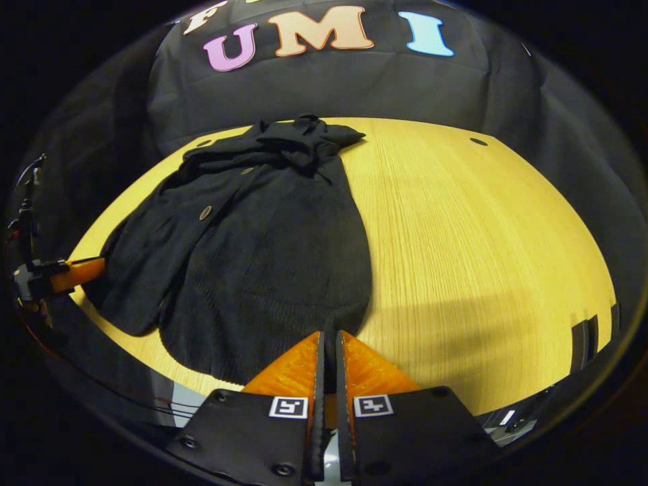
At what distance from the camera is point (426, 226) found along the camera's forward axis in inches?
8.49

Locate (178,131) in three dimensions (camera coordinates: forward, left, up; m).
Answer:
(0.815, 0.731, 0.669)

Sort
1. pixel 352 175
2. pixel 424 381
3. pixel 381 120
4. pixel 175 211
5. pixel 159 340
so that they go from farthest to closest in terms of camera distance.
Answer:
pixel 381 120 → pixel 352 175 → pixel 175 211 → pixel 159 340 → pixel 424 381

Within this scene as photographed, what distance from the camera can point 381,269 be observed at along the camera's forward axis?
18.1cm

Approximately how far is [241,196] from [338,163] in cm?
15.0

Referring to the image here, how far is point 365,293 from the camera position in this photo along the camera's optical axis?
0.16 meters

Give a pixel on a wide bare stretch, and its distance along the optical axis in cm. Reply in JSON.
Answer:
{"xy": [477, 243], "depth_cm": 19.2}

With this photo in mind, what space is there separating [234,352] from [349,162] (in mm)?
336

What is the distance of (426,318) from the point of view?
143 millimetres

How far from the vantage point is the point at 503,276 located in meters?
0.16

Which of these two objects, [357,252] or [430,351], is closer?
[430,351]

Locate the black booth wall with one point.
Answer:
(335, 88)

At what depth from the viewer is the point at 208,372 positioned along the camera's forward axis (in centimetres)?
12.0

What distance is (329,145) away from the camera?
0.33 m

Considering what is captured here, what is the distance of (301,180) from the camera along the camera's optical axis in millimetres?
270

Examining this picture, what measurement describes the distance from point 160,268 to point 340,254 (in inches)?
7.39

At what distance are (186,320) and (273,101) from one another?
0.92 meters

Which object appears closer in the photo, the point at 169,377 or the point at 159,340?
the point at 169,377

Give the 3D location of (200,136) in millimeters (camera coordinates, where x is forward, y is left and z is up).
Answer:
(842, 593, 610)
